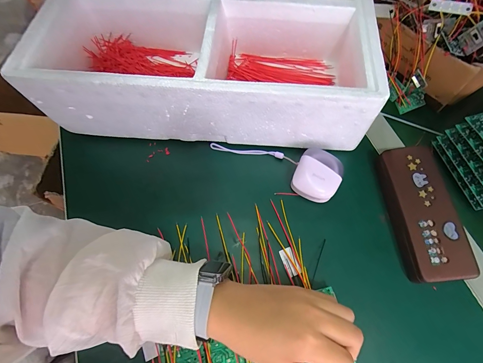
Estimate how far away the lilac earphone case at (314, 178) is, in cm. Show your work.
Opposite edges: (328, 152), (305, 199)
Real span ≈ 6.4 cm
Apparent span = √((328 − 305)² + (199 − 152)²) = 52 px
Focal length ≈ 260 px
Distance = focal length × real span / apparent span = 260 × 6.4 / 52 = 32.0 cm
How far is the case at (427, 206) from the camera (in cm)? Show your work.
Opposite edges: (397, 147), (446, 281)
Real span ≈ 16.3 cm
Apparent span = √((446 − 397)² + (281 − 147)²) = 143 px
Distance = focal length × real span / apparent span = 260 × 16.3 / 143 = 29.6 cm
